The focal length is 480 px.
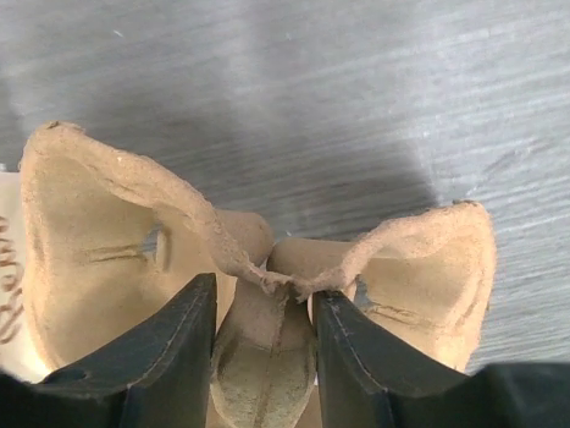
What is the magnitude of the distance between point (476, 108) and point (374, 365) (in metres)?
0.159

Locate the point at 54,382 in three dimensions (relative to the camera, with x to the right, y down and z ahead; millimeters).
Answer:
(-35, 25, 69)

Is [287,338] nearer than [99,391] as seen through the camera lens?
No

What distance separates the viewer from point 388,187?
217 mm

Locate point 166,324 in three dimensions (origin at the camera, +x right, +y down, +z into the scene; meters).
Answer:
(-0.026, 0.024, 0.102)

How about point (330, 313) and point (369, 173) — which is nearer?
point (330, 313)

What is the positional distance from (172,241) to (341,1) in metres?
0.117

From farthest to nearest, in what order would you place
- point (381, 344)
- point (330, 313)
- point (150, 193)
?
point (150, 193) → point (330, 313) → point (381, 344)

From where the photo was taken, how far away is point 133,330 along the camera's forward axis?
0.098 metres

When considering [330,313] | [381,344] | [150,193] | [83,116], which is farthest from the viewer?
[83,116]

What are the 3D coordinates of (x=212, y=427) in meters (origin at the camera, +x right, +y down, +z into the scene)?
(-0.022, 0.064, 0.140)

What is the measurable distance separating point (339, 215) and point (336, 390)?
0.127m

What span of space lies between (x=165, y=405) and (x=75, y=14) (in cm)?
17.9

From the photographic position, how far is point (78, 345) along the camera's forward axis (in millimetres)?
171

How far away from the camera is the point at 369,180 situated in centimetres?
21.6

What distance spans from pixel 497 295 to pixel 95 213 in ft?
0.605

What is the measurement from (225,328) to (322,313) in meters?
0.030

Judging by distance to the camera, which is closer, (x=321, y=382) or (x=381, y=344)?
(x=381, y=344)

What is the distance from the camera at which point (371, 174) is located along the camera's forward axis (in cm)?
21.5

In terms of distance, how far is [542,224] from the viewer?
221 millimetres

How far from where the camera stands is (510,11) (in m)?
0.198

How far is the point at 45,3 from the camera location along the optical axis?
19.8cm

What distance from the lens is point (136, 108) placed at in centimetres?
20.8
